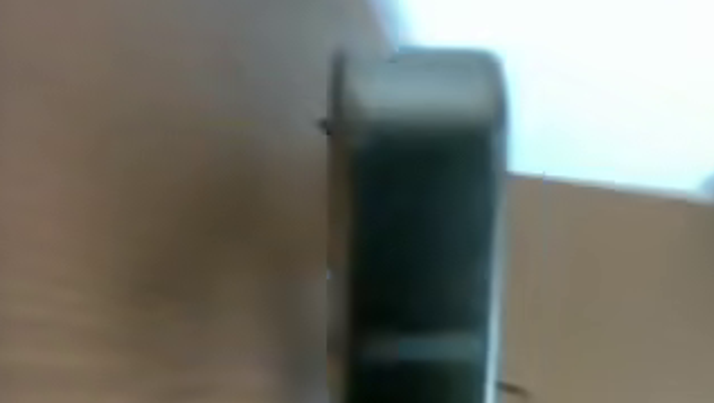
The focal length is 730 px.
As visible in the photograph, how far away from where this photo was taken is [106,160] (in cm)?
24.0

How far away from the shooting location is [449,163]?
2.25 inches

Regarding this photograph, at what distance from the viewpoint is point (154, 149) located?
0.27 meters

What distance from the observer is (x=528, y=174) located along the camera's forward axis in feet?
3.29

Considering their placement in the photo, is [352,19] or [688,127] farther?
[688,127]

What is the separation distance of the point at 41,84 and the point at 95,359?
0.310ft

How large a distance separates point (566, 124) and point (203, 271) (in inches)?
22.47

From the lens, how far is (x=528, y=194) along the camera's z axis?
39.14 inches

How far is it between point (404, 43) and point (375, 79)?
59.4 cm

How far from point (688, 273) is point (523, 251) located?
0.701 ft

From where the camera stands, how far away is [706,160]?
2.693ft

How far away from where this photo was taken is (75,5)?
0.706ft

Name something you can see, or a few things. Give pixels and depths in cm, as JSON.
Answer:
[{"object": "phone", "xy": [415, 343], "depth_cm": 5.8}]

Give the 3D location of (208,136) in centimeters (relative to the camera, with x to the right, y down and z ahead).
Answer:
(-6.0, -2.6, 30.6)

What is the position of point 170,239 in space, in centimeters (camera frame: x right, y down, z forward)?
(-7.1, 1.5, 28.5)

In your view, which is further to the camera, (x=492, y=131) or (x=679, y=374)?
(x=679, y=374)

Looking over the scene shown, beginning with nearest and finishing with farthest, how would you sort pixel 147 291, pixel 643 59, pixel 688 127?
1. pixel 147 291
2. pixel 643 59
3. pixel 688 127

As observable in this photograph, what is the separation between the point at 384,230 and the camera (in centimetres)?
5.7
